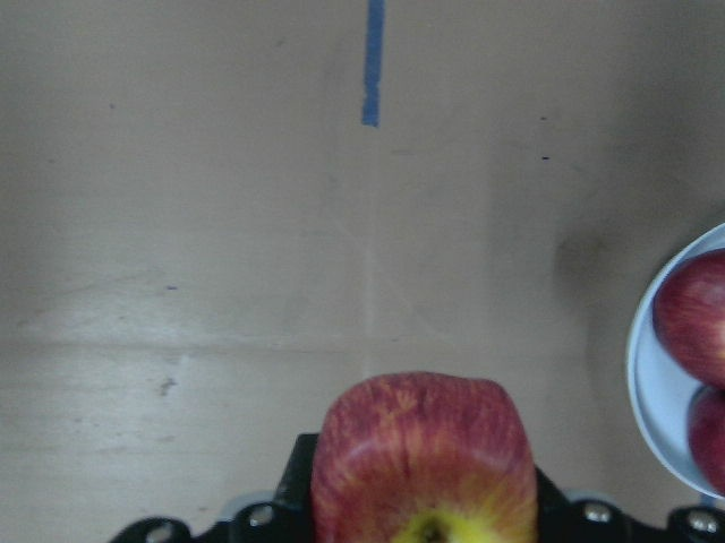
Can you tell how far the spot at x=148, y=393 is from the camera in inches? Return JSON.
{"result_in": 12.7}
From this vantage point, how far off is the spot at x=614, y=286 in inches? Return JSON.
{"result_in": 13.0}
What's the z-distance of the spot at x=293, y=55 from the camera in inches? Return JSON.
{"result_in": 12.2}
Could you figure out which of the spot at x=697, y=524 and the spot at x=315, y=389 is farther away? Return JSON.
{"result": "spot at x=315, y=389"}
